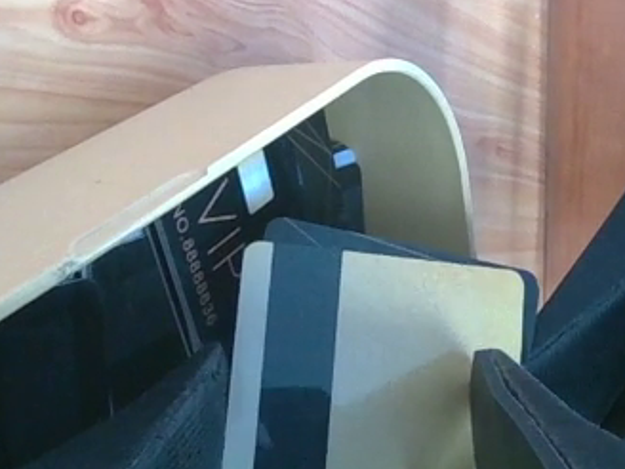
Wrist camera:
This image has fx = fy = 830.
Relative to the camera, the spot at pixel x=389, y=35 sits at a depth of 9.5 inches.
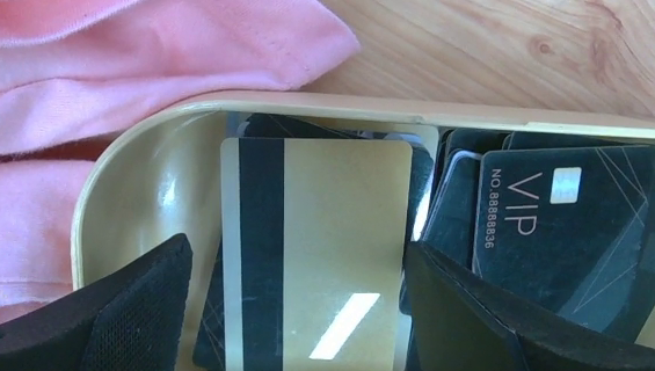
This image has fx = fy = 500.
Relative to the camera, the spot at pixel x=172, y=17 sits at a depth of 5.5 inches.
